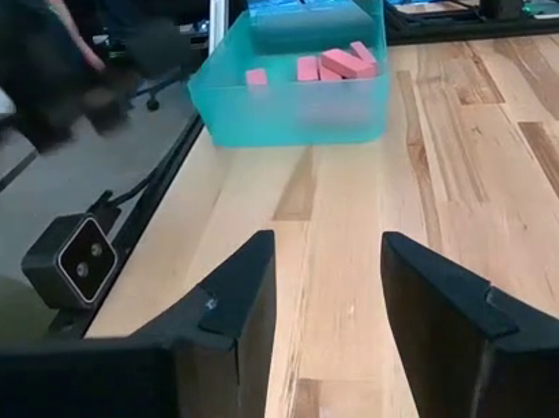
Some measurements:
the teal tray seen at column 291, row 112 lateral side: Left
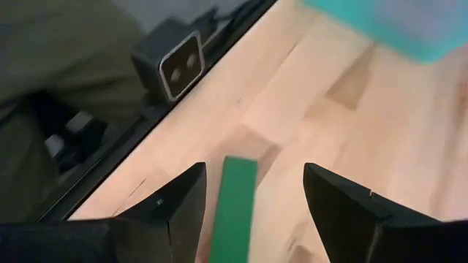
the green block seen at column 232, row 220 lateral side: Left
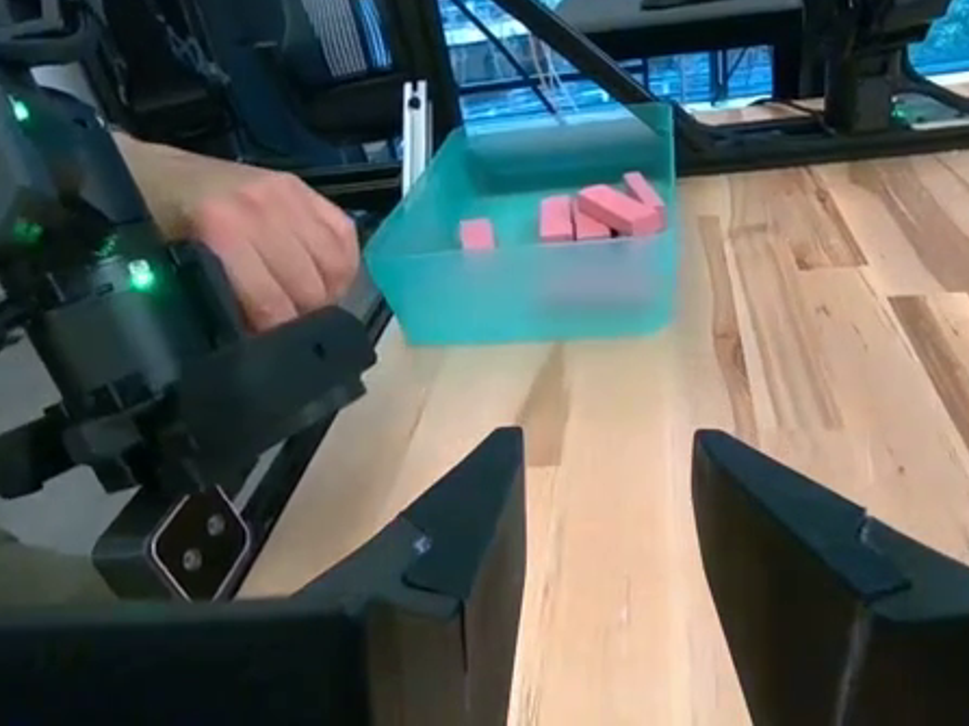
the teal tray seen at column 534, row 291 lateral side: Left
